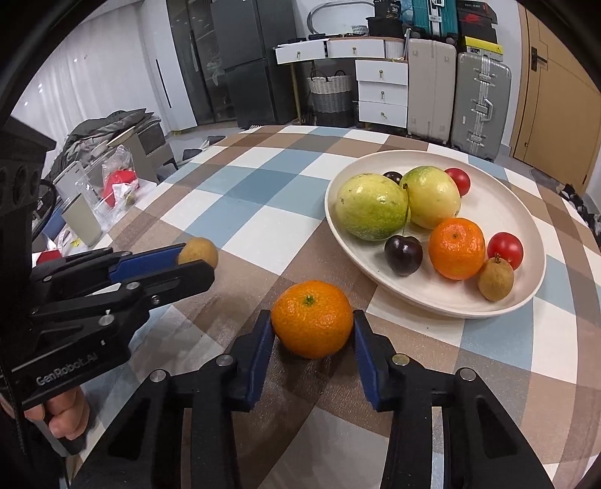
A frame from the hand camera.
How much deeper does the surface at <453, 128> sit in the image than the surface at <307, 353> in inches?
~37.9 inches
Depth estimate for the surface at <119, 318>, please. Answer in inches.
~2.6 inches
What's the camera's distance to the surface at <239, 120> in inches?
~73.0 inches
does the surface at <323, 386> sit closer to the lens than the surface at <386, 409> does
no
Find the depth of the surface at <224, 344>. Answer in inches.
~5.2 inches
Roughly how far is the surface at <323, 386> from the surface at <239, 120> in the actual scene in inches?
~92.9 inches
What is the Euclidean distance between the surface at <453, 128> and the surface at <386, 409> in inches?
~62.9 inches
